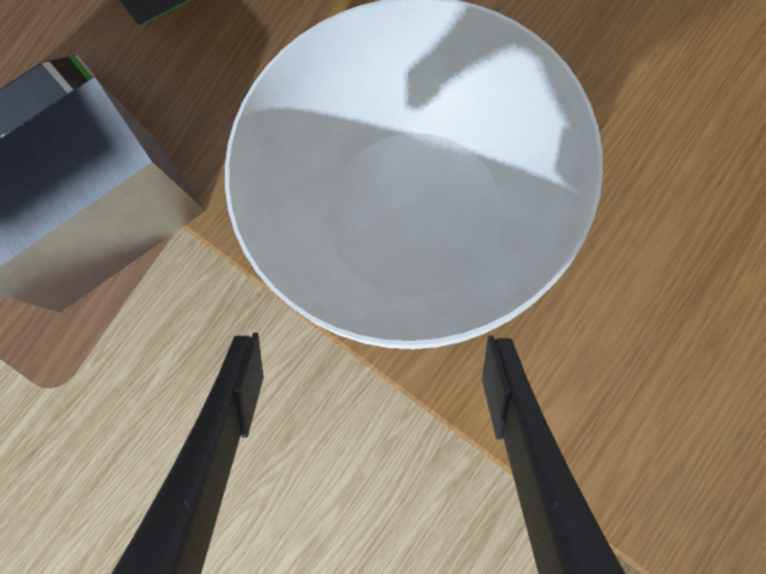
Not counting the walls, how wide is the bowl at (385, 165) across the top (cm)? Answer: 13.2 cm
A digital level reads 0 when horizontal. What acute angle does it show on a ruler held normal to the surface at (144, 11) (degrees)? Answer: 0 deg
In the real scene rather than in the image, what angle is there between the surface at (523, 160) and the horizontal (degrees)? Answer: 48 deg
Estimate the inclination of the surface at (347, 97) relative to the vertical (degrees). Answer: 34 deg
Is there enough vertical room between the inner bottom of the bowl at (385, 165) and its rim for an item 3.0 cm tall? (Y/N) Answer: Y
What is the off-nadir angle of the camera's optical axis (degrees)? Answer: 14 deg
